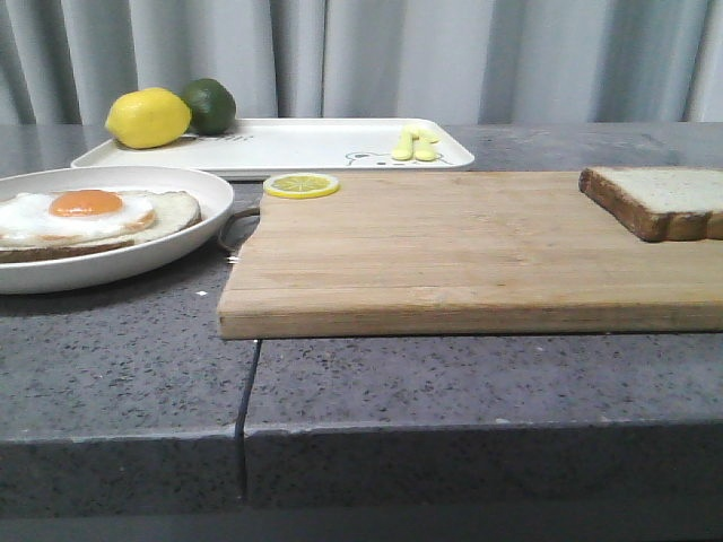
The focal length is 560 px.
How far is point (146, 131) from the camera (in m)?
0.594
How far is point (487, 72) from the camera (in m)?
0.795
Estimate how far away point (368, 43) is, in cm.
78.1
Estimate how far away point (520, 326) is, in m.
0.261
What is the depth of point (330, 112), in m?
0.785
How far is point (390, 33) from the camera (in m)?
0.803
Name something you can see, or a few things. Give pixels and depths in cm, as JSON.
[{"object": "green lime", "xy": [211, 103], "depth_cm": 65.6}, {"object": "grey curtain", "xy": [63, 62], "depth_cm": 85.2}]
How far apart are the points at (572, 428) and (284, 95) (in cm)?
71.0
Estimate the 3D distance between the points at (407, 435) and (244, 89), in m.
0.662
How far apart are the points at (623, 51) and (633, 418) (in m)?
0.824
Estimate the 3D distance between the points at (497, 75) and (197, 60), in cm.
44.7
